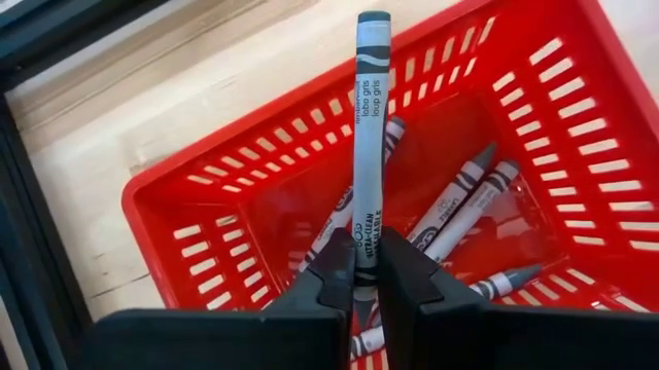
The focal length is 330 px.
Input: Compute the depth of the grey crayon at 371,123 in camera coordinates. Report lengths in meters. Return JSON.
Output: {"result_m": 0.082}
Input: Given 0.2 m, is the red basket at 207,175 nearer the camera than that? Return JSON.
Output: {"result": true}
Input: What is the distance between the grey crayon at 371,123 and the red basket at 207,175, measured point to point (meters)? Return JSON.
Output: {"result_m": 0.066}
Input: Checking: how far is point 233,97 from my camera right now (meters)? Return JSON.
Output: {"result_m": 0.162}
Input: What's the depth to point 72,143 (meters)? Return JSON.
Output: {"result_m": 0.174}
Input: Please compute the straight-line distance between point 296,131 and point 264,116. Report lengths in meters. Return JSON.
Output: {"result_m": 0.018}
